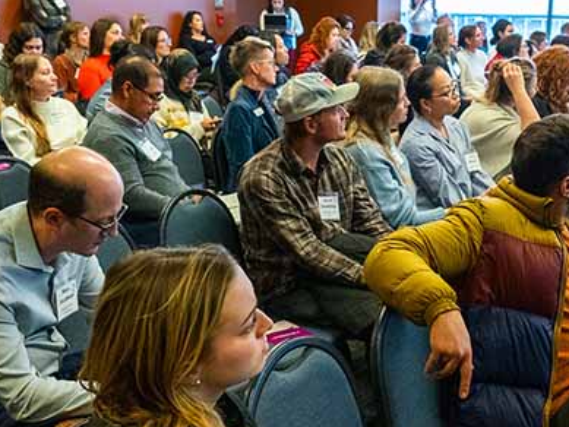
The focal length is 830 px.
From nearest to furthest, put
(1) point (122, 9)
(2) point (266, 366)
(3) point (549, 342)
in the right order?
(2) point (266, 366) < (3) point (549, 342) < (1) point (122, 9)

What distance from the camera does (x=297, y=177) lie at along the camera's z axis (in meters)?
2.79

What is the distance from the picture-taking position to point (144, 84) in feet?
12.0

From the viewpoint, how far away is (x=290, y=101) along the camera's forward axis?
9.09ft

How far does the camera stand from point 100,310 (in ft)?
3.67

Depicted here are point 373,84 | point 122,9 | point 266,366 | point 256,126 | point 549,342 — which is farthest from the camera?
point 122,9

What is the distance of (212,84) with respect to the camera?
827 cm

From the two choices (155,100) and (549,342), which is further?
(155,100)

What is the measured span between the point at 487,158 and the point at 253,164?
1869 millimetres

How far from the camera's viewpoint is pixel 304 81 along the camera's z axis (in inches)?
112

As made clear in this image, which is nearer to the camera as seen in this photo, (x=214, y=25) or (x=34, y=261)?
(x=34, y=261)

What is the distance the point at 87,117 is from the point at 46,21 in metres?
3.97

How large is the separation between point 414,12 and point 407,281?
10073mm

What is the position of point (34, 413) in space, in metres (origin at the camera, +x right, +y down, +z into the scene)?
(-0.55, 0.44, 1.82)

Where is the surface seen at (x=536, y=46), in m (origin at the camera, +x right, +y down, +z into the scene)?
(2.81, -1.87, 9.21)

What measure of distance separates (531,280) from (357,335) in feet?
3.06

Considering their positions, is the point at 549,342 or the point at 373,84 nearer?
the point at 549,342

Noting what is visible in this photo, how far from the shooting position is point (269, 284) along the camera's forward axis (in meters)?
2.77

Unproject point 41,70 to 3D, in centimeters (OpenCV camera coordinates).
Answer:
(-124, -72, 433)

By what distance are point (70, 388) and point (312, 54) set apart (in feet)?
20.2

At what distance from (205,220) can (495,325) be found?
1216mm

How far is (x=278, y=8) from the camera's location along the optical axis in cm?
1137

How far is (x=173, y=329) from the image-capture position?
1.09 metres
